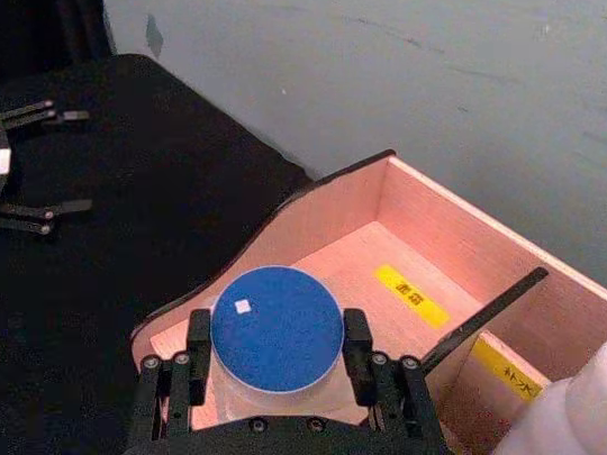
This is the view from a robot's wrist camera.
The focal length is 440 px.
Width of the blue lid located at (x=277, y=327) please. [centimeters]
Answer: Around 4.5 cm across.
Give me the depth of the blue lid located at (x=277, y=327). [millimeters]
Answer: It's roughly 152 mm from the lens.
